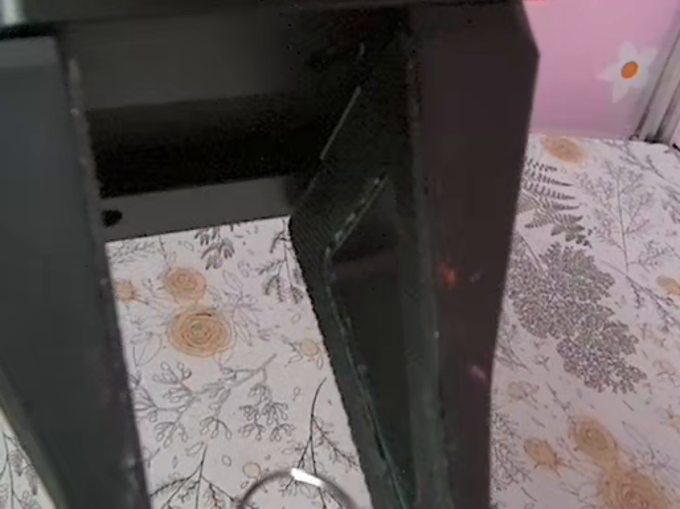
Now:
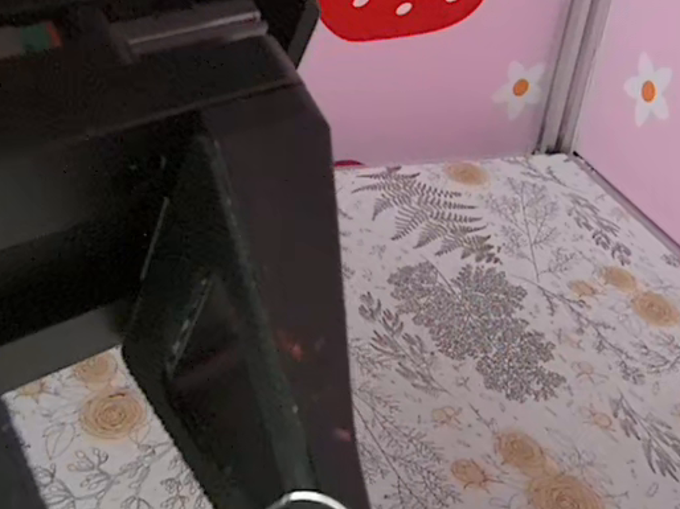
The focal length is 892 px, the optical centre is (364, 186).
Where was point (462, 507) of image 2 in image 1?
[531, 485]
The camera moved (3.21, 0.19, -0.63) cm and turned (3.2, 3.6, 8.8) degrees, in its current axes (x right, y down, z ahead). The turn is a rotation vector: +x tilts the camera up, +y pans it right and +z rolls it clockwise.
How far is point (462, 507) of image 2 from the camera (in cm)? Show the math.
Match in image 1: (531, 485)
Lens distortion: small, but non-square pixels can throw off triangulation
Estimated depth ≈ 49.4 cm
